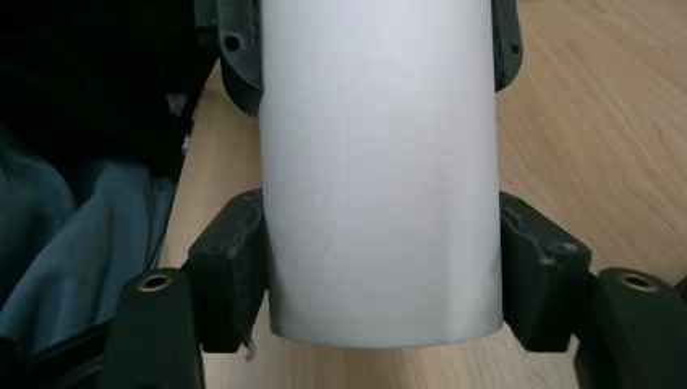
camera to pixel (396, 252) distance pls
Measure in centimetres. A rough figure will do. 7 cm.
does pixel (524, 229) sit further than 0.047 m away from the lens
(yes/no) Yes.
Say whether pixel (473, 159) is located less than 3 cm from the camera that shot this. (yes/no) No.
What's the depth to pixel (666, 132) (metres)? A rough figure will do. 0.24 m.
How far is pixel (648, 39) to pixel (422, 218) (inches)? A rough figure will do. 15 in.
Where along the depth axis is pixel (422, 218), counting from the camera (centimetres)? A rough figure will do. 7 cm.
